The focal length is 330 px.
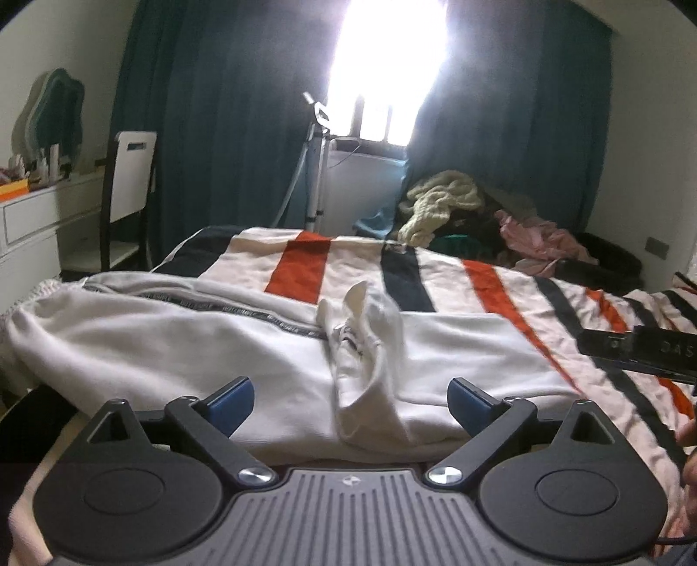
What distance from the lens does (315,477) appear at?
0.061 metres

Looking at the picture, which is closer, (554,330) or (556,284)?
(554,330)

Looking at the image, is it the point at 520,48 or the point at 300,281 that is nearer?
the point at 300,281

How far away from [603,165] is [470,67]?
1174mm

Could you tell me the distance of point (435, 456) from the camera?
0.817 feet

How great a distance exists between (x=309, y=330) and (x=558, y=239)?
1.500m

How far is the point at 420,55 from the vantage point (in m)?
1.434

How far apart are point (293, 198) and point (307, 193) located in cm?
7.7

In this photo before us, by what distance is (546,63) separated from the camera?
133.5 centimetres

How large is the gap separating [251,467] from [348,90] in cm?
197.1

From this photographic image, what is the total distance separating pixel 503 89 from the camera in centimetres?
143.1

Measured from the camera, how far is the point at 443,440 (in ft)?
0.828

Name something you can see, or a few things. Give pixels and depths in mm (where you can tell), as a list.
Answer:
- dark lettered band (237, 311)
- bright window (388, 75)
- white chair (130, 183): 1025 mm

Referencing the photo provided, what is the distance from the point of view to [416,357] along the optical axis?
369 mm

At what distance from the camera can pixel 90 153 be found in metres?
1.167

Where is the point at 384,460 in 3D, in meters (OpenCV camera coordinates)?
(0.027, 0.127, 0.243)

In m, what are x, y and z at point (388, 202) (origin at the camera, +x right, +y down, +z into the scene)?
(0.210, -0.569, 1.762)

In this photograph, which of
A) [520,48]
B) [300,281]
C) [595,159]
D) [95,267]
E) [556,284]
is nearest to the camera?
[300,281]
